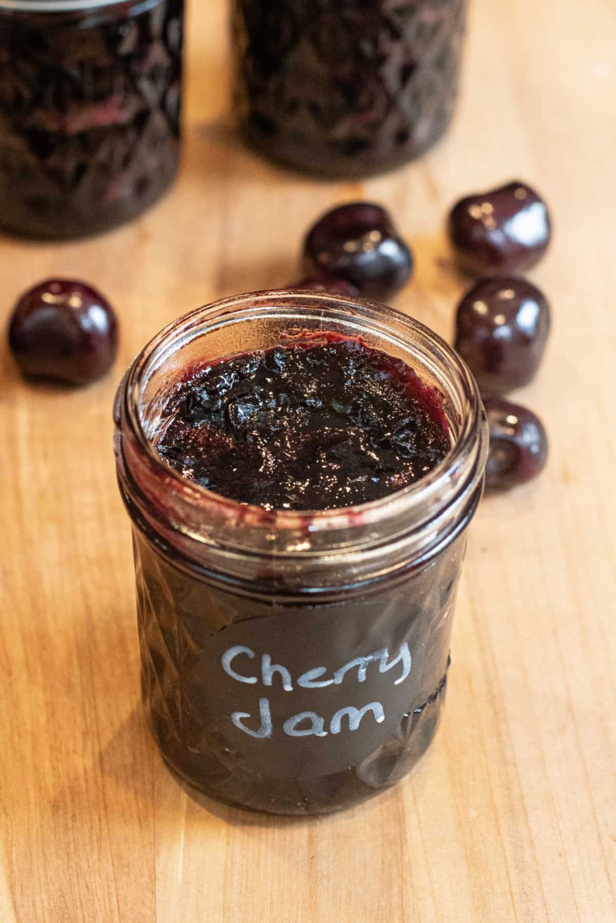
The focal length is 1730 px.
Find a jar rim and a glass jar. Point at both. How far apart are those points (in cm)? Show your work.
Jar rim: at (328, 520), depth ≈ 31.0 cm
Glass jar: at (295, 587), depth ≈ 31.6 cm
Difference across the image ≈ 1.4 cm
Depth difference = 31.6 - 31.0 = 0.6 cm
Straight-line distance = sqrt(difference across the image^2 + depth difference^2) = sqrt(1.4^2 + 0.6^2) = 1.5 cm
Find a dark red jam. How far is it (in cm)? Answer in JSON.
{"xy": [294, 616], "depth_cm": 32.1}
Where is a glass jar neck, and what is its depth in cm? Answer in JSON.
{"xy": [297, 533], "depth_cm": 31.1}
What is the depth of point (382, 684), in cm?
34.1
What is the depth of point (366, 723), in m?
0.348
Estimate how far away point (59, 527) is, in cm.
42.8
